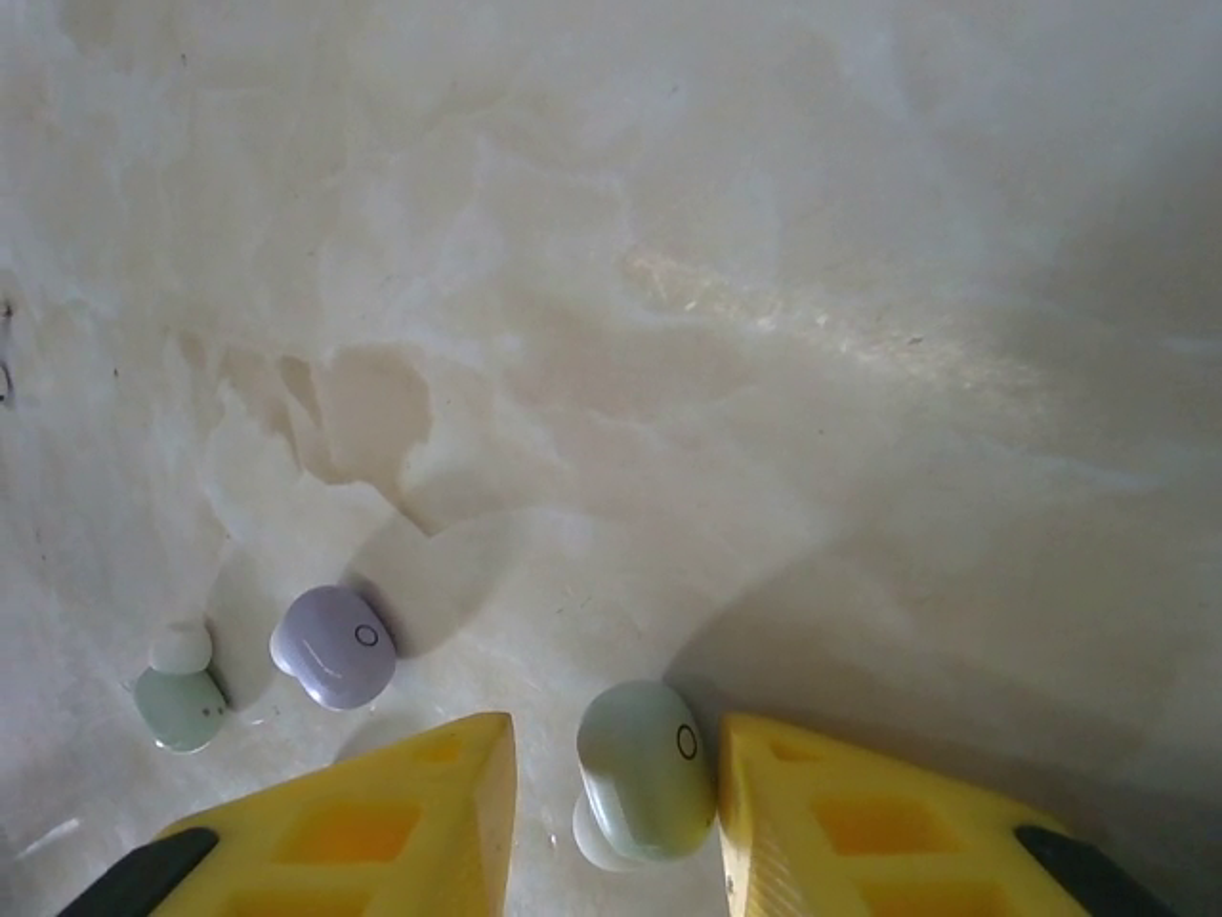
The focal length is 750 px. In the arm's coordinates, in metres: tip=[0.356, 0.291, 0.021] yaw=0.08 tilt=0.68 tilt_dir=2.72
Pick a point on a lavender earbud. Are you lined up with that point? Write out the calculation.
Lavender earbud: at (335, 644)
Spot straight below the gripper: (616, 750)
Error right in the picture ≈ -0.054 m
Error up in the picture ≈ 0.003 m
Picture right, in the arm's axes = (cos(yaw), sin(yaw)) = (cos(0.08), sin(0.08)) = (0.997, 0.080)
Picture up, in the arm's axes = (-sin(yaw), cos(yaw)) = (-0.080, 0.997)
Move = error right × picture right + error up × picture up = -0.054 × (0.997, 0.080) + 0.003 × (-0.080, 0.997) = (-0.054, -0.001) m
Goal = tip + move = (0.356, 0.291) + (-0.054, -0.001) = (0.302, 0.290) m
Length of the move = √((-0.054)² + (-0.001)²) = 0.054 m
Lined up (within 0.02 m)? 0.054 ≥ 0.02, so no
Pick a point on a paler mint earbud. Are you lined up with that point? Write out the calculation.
Paler mint earbud: at (182, 698)
Spot straight below the gripper: (616, 750)
Error right in the picture ≈ -0.113 m
Error up in the picture ≈ -0.023 m (measured in the arm's xy plane; from this camera angle, the point appears above the landing spot)
Picture right, in the arm's axes = (cos(yaw), sin(yaw)) = (cos(0.08), sin(0.08)) = (0.997, 0.080)
Picture up, in the arm's axes = (-sin(yaw), cos(yaw)) = (-0.080, 0.997)
Move = error right × picture right + error up × picture up = -0.113 × (0.997, 0.080) + (-0.023) × (-0.080, 0.997) = (-0.111, -0.032) m
Goal = tip + move = (0.356, 0.291) + (-0.111, -0.032) = (0.245, 0.259) m
Length of the move = √((-0.111)² + (-0.032)²) = 0.116 m
Lined up (within 0.02 m)? 0.116 ≥ 0.02, so no
